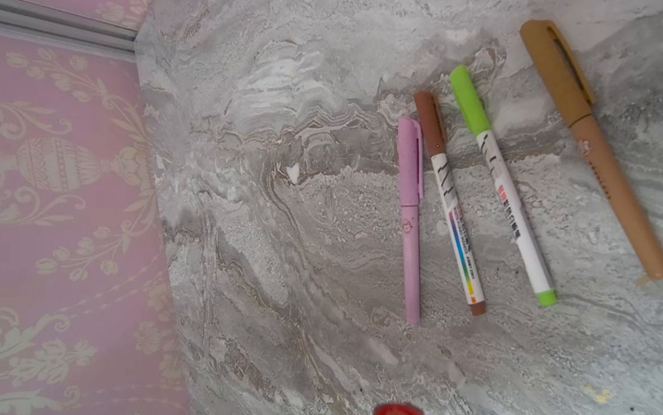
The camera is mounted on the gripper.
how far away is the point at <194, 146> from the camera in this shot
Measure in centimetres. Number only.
55.5
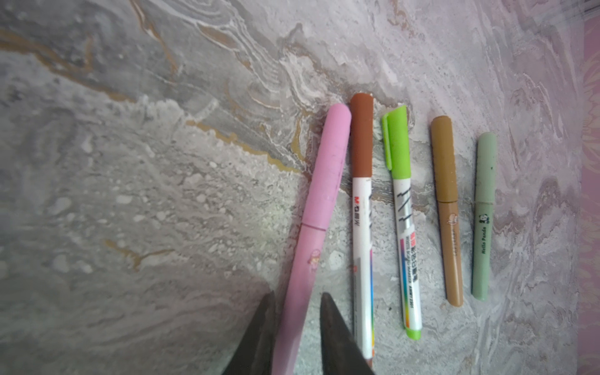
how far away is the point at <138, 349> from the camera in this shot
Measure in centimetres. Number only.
7.5
